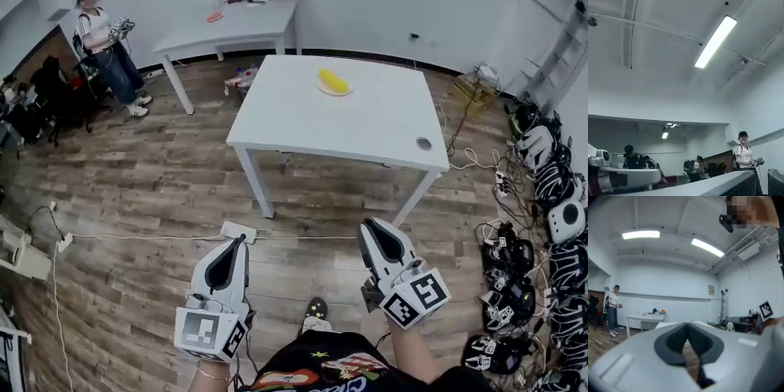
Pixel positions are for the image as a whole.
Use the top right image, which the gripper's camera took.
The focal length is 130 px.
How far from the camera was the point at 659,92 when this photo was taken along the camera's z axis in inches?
144.45

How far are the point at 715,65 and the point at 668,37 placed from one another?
1.29m

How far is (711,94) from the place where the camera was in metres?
3.99

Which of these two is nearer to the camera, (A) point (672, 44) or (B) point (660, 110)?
(A) point (672, 44)

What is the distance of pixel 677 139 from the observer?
7.47 m

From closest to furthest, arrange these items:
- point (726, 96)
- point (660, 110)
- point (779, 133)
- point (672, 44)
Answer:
point (779, 133) → point (672, 44) → point (660, 110) → point (726, 96)

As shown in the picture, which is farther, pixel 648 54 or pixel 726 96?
pixel 726 96

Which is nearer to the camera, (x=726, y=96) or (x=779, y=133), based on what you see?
(x=779, y=133)

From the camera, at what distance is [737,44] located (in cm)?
271.0

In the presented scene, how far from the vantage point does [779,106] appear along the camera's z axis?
222.4 centimetres

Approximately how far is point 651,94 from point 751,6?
2.88 m

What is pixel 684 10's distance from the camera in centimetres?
232.0

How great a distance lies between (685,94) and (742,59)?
5.987ft

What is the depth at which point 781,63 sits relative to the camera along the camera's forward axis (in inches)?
89.32

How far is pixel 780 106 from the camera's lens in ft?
7.21

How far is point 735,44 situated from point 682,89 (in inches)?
72.48

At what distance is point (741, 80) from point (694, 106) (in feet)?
4.85

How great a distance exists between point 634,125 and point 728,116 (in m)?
5.20

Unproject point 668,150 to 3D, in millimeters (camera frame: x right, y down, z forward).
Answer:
(-1021, 2608, 7155)

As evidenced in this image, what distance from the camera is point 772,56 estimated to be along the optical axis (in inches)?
100.25

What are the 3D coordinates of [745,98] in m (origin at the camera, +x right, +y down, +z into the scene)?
(1.530, -0.006, 3.409)

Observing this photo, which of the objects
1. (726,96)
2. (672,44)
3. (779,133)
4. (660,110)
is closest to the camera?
(779,133)

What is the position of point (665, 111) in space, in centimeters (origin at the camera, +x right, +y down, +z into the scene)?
(-49.4, 31.5, 351.9)
